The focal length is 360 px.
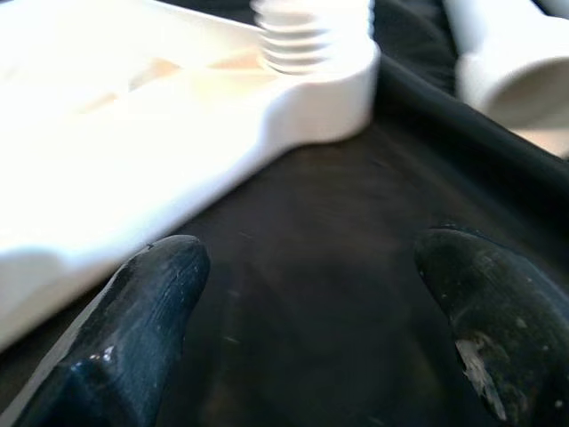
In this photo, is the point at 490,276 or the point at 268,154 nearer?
the point at 490,276

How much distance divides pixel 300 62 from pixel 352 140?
4.7cm

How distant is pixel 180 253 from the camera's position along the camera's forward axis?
0.274 ft

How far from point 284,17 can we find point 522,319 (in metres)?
0.122

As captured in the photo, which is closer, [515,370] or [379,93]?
[515,370]

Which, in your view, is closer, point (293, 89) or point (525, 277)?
point (525, 277)

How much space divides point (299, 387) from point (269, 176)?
0.090 metres

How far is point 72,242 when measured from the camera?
0.370 ft

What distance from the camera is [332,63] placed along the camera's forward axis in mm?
143

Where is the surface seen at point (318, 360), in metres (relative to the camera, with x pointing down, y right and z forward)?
(0.043, 0.010, 0.102)

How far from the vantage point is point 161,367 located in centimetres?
7.0

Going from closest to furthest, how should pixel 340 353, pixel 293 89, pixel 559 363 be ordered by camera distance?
1. pixel 559 363
2. pixel 340 353
3. pixel 293 89

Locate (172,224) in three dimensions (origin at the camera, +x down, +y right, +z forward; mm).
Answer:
(6, -42, 135)

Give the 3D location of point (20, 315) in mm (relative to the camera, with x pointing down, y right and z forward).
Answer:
(33, -83, 112)

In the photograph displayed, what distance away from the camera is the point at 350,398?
94 millimetres

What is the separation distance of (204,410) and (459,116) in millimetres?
131

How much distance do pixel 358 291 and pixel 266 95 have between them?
0.268 feet

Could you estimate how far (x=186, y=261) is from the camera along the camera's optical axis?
0.274 feet

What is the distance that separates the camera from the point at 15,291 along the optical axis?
0.108 meters

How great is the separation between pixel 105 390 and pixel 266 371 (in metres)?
0.055

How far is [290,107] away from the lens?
148mm

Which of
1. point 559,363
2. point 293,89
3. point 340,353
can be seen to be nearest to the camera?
point 559,363

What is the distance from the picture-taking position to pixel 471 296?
0.240ft
